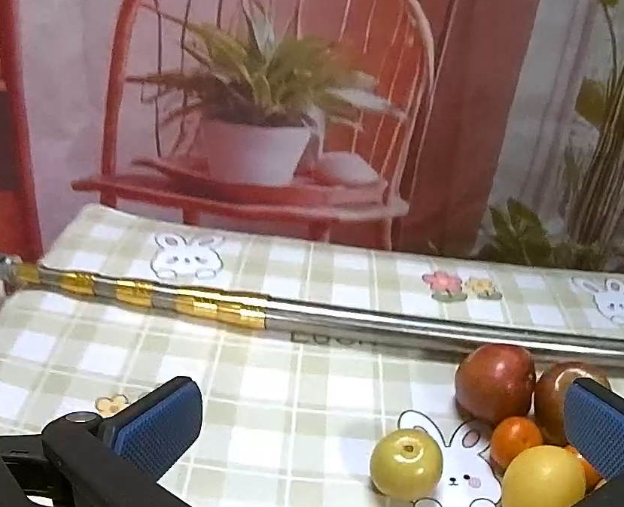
**I'm trying to tell which is farther from the camera, the yellow-green apple at (406,465) or the spot at (106,232).**
the spot at (106,232)

**What distance separates the printed backdrop at (278,6) from the camera? Roughly is fine.**
61 cm

**Range to the checked tablecloth at (278,390)? Roughly is fine.**
41 cm

**The spot at (598,233) or the yellow lemon at (543,487), farther from camera?**
the spot at (598,233)

